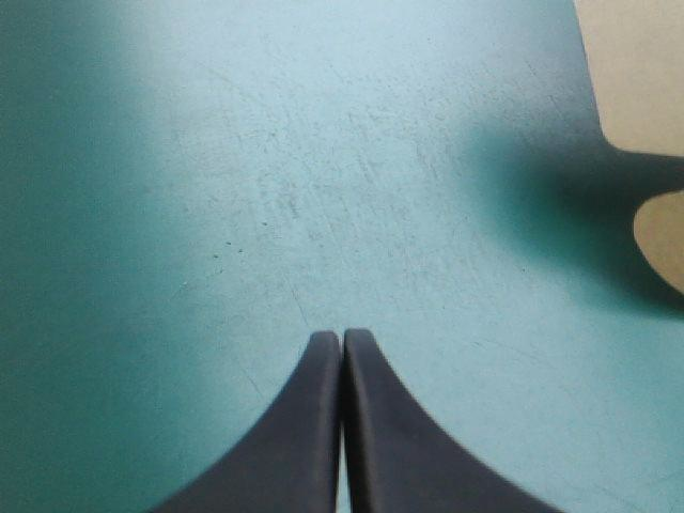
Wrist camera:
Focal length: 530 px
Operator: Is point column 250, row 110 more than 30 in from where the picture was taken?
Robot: no
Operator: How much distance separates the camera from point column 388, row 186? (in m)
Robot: roughly 0.407 m
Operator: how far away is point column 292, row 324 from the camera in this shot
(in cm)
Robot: roughly 32.7 cm
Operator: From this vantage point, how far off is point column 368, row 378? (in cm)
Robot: roughly 9.3 cm
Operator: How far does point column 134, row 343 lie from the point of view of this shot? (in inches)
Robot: roughly 12.3 in
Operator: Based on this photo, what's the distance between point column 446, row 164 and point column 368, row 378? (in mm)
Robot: roughly 355 mm
